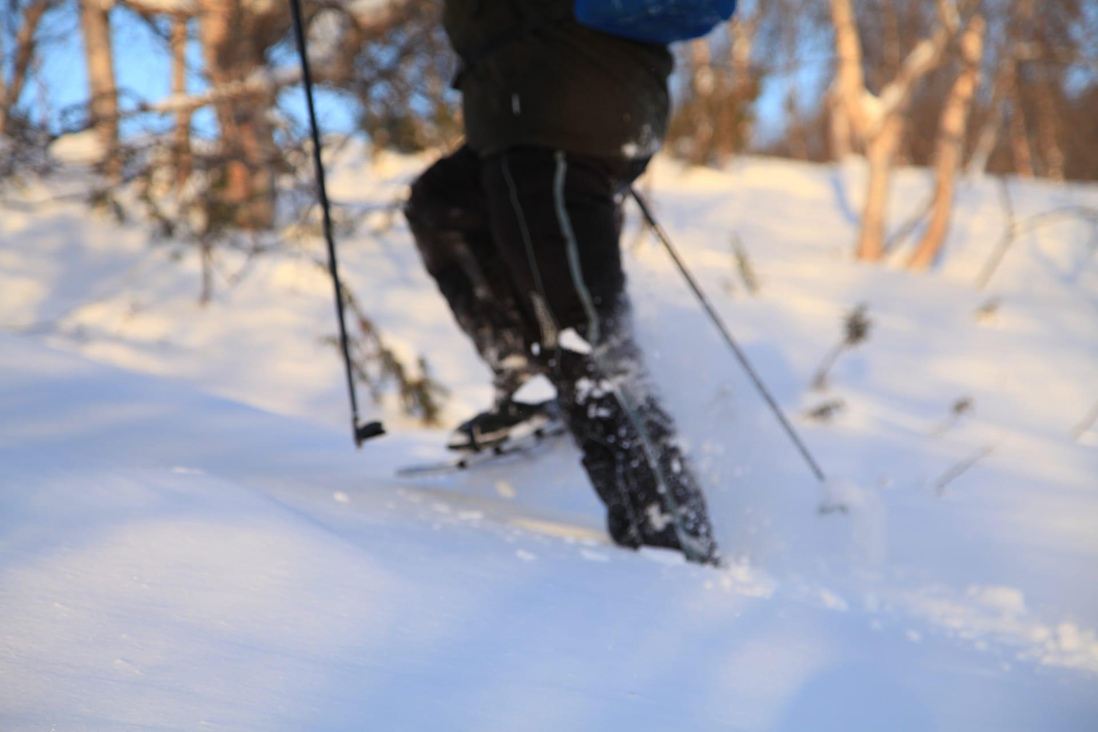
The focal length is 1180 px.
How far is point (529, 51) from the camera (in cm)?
188.7
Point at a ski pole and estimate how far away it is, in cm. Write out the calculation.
Position in the image: (728, 336)
Endpoints: (629, 189), (824, 481)
Span in the image = √((824 - 629)² + (481 - 189)²) = 351 px
Actual span ≈ 64.6 cm
Distance from the camera = focal length · actual span / span in the image = 1180 · 64.6 / 351 = 217.2 cm
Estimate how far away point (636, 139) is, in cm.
193.9
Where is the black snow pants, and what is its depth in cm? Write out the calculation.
Position in the image: (560, 318)
Endpoints: (465, 147), (695, 559)
Span in the image = √((695 - 465)² + (559 - 147)²) = 472 px
Actual span ≈ 76.7 cm
Distance from the camera = focal length · actual span / span in the image = 1180 · 76.7 / 472 = 191.8 cm
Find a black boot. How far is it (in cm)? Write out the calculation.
Position in the image: (504, 425)
Endpoints: (447, 444), (558, 409)
Span in the image = √((558 - 447)² + (444 - 409)²) = 116 px
Actual span ≈ 21.4 cm
Distance from the camera = focal length · actual span / span in the image = 1180 · 21.4 / 116 = 217.7 cm
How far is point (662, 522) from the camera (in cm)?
187.8
